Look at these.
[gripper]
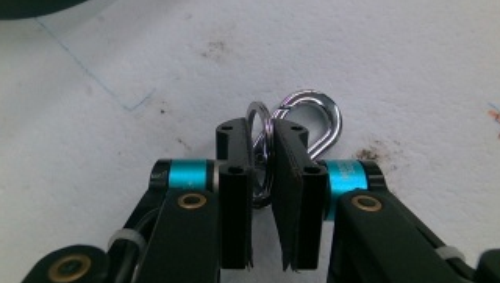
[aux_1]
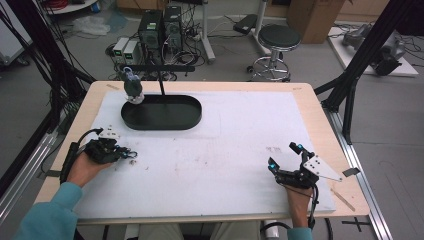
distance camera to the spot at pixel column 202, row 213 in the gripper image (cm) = 6.2
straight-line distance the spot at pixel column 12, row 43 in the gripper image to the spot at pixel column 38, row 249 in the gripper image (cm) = 8.7
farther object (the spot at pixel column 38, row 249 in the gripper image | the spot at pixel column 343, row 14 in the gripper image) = spot at pixel column 343, row 14 in the gripper image
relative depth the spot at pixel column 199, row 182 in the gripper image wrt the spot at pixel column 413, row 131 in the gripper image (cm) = -4.9
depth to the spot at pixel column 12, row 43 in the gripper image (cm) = 13.6
